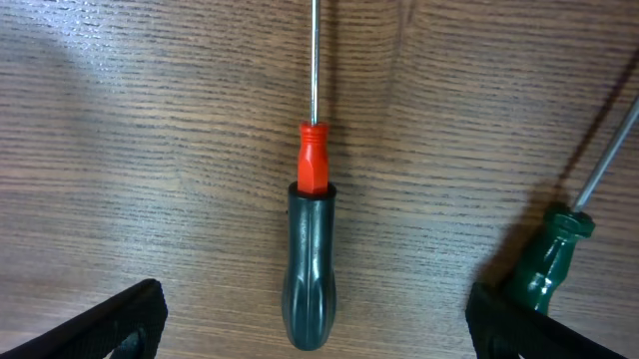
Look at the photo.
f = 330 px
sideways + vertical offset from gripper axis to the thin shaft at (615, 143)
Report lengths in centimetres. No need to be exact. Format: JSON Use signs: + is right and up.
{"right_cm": 11, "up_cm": 3}
